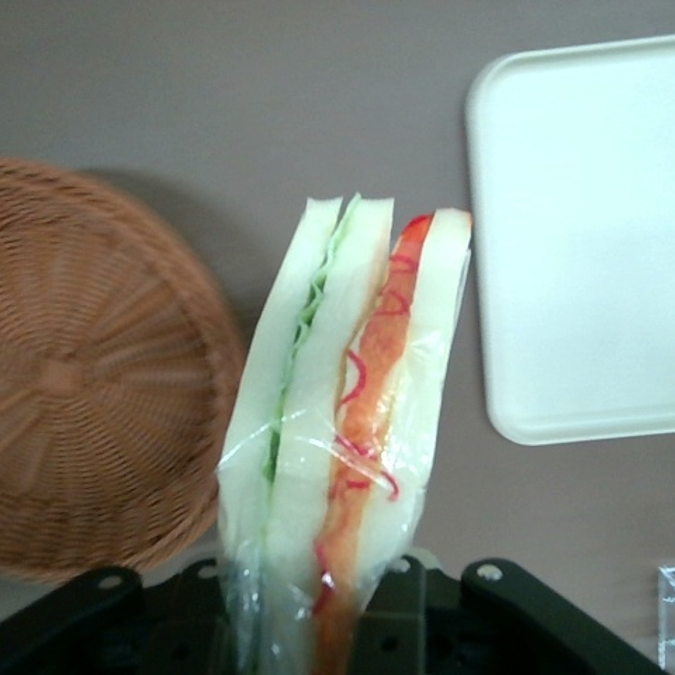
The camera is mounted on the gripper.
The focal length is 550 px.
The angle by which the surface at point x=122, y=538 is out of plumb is 31 deg.
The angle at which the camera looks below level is 75 deg.
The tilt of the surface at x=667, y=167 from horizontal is 0 deg.
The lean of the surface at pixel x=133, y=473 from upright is 87 deg.
